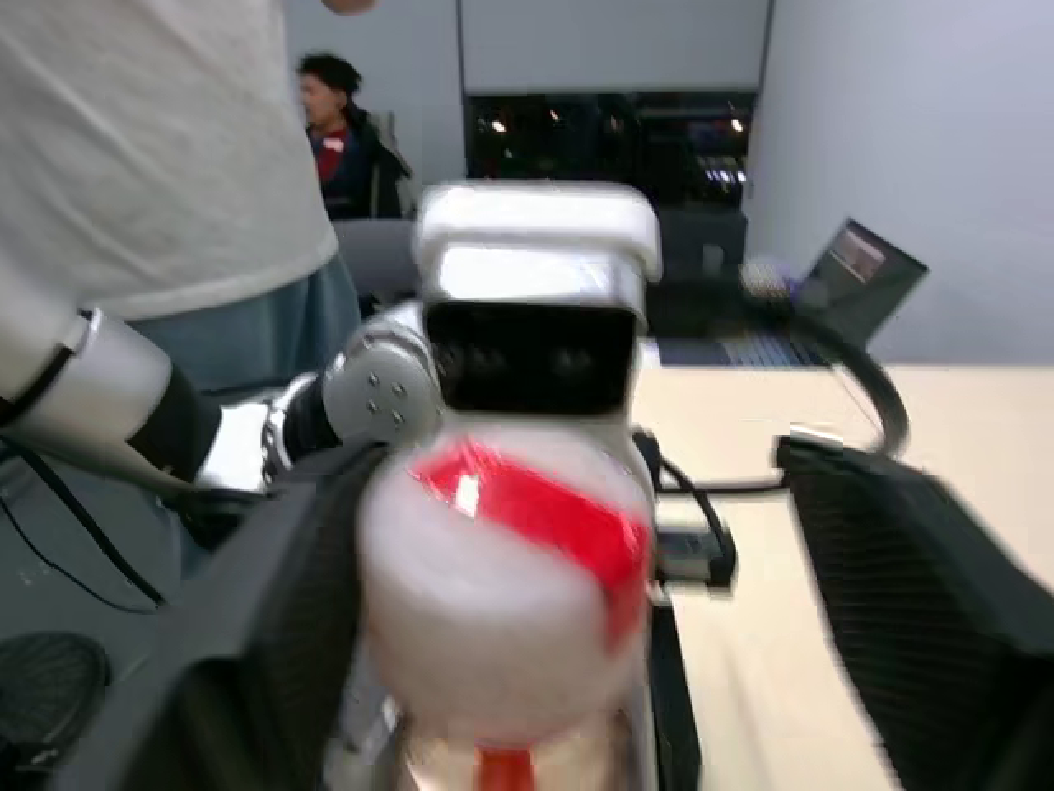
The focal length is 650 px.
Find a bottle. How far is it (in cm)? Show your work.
Location: (506, 534)
Opposite edges: (366, 608), (646, 608)
Size in the image = 646 - 366 = 280 px
Physical size ~ 3.8 cm
Depth = focal length * physical size / size in the image = 650 * 3.8 / 280 = 8.8 cm
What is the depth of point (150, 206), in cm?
57.2
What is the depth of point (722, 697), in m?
0.347
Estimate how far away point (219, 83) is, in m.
0.588
